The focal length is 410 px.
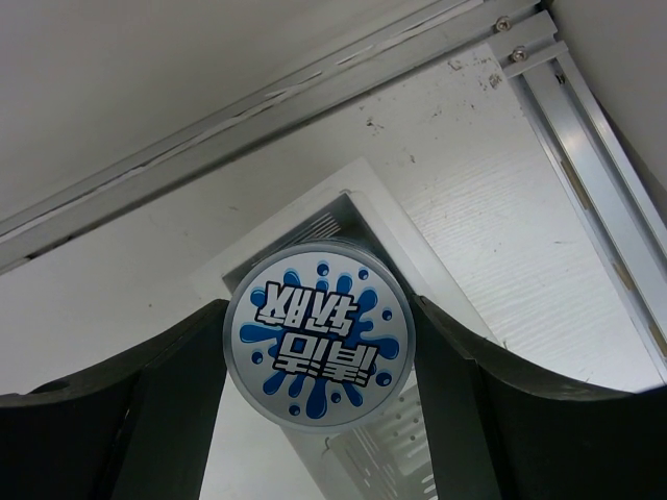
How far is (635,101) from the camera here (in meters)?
0.306

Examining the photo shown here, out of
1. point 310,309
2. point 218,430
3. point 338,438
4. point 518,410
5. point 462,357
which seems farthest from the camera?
point 218,430

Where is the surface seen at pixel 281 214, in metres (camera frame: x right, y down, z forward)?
(-0.026, -0.019, 0.199)

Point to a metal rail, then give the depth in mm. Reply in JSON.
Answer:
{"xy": [584, 156], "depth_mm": 320}

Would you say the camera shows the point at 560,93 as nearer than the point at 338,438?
No

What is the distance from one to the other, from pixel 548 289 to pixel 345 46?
9.78 inches

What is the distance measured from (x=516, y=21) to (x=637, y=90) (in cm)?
10.7

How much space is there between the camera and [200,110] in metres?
0.334

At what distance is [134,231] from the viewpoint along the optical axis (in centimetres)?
34.4

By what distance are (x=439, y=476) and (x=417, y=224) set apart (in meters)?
0.221

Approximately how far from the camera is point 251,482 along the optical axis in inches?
12.50

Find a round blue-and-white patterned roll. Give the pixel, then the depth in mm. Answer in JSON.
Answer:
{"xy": [320, 343], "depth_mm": 130}

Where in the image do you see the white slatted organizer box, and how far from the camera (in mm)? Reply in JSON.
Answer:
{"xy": [415, 259], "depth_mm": 187}

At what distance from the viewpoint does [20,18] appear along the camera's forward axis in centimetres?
18.5

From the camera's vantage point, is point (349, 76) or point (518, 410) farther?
point (349, 76)

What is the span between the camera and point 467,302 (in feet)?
0.613

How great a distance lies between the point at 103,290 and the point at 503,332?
0.322 meters

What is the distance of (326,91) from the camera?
0.335 metres

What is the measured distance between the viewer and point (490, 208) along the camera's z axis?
1.007ft

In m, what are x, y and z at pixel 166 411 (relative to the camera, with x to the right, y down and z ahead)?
(-0.037, 0.035, 0.089)
